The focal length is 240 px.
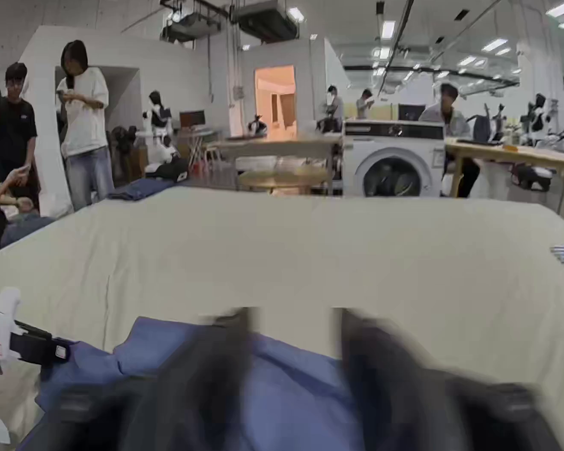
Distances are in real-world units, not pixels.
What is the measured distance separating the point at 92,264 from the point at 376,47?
33.790ft

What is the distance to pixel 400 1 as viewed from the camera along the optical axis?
4.96 m

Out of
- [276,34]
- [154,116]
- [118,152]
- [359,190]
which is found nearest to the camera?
[359,190]

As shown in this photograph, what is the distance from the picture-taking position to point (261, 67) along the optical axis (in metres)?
5.59

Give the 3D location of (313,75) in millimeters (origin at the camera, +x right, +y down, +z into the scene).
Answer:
(761, -3776, 5322)

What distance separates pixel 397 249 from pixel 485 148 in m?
1.13

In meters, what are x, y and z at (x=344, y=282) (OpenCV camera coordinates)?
(0.115, 0.107, 0.438)

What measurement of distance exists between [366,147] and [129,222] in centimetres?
119.0

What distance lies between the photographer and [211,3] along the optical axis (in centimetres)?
318.6

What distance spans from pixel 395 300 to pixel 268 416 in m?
0.27

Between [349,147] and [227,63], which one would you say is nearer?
[349,147]

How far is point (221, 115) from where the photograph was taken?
5.74 m

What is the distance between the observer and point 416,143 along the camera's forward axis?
113.3 centimetres

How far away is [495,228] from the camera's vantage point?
536 millimetres

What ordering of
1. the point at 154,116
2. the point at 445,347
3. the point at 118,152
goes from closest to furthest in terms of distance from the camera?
the point at 445,347 < the point at 154,116 < the point at 118,152

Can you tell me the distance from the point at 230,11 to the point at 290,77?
7.862 feet

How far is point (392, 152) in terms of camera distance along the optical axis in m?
1.21

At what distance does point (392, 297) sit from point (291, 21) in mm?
6537

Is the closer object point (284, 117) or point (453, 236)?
point (453, 236)

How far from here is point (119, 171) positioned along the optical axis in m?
4.26

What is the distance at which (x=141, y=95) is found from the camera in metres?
3.98

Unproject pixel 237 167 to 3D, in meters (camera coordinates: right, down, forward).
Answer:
(-0.360, -0.458, 1.892)
